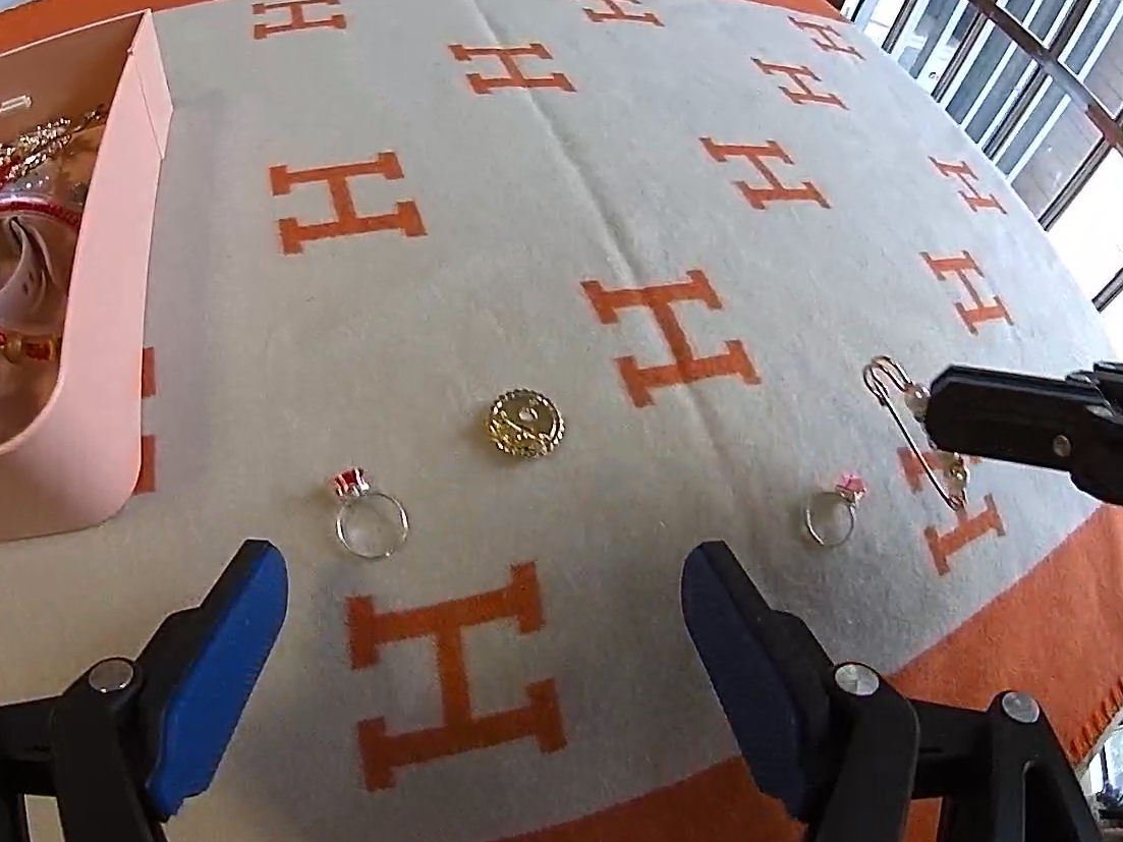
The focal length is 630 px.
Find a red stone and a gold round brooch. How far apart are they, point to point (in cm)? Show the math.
Red stone: at (370, 518), depth: about 14.6 cm
Gold round brooch: at (527, 424), depth: about 16.0 cm
Offset across the image: about 4.4 cm
Depth offset = 16.0 - 14.6 = 1.4 cm
Straight-line distance = sqrt(offset across the image^2 + depth offset^2) = sqrt(4.4^2 + 1.4^2) = 4.6 cm
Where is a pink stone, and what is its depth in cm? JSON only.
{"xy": [833, 513], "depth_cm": 15.8}
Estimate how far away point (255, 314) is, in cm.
17.2
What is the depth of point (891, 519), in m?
0.158
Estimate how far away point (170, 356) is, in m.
0.162
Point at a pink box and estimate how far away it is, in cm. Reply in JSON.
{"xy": [95, 350], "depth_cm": 12.3}
